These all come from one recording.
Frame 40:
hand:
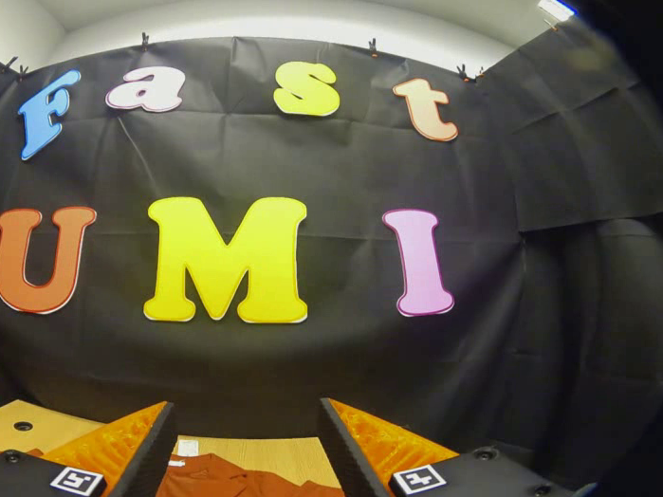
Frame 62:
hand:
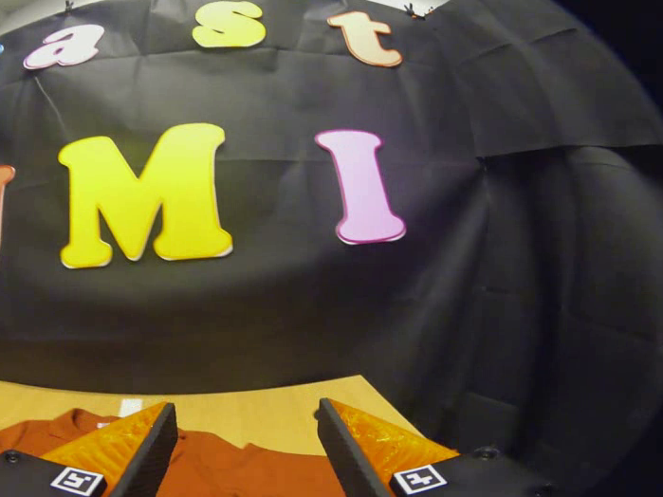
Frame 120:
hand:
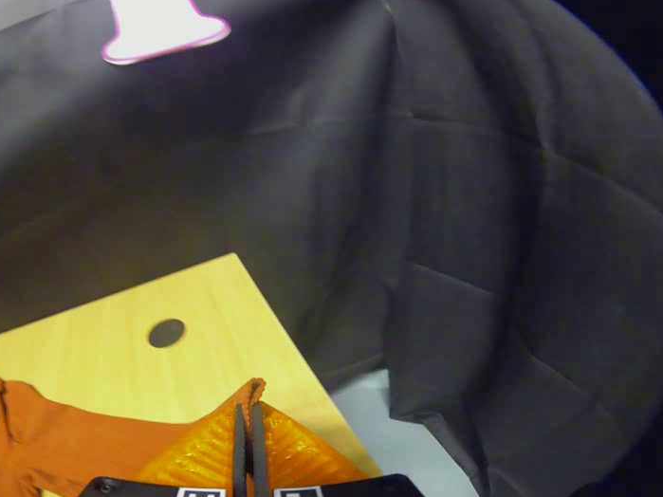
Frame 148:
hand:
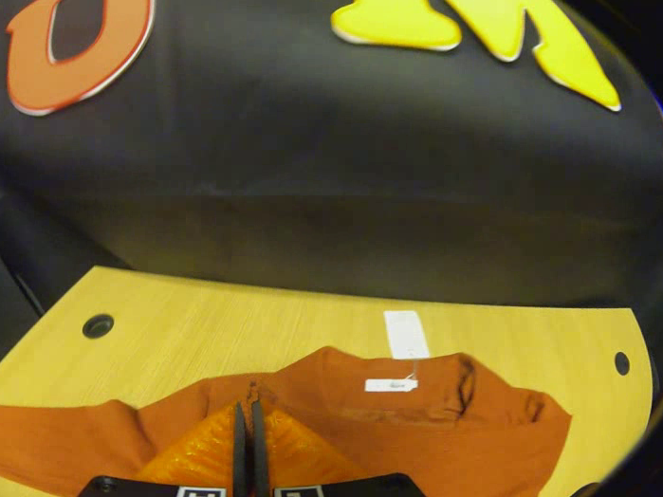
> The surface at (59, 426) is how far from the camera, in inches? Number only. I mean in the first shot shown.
14.9
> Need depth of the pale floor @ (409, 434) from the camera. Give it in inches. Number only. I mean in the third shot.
29.3
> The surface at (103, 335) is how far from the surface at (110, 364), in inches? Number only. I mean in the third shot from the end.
3.4
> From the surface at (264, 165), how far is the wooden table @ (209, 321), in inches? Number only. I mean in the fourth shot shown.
9.0
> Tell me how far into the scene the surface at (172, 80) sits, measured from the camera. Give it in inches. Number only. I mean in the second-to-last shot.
12.9
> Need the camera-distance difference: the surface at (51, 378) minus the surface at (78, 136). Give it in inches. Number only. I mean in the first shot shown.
-4.0
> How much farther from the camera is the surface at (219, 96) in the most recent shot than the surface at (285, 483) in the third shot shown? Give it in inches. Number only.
7.3
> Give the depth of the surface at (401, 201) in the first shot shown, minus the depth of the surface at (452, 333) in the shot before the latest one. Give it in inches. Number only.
4.7
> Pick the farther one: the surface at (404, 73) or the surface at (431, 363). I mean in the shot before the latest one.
surface at (431, 363)
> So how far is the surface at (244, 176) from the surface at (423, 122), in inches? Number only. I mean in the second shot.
21.6
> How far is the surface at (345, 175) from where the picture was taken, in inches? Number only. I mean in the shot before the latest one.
22.5
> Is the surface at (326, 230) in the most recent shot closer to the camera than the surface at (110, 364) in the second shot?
yes
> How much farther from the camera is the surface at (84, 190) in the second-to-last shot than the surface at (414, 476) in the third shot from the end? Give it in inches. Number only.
10.2
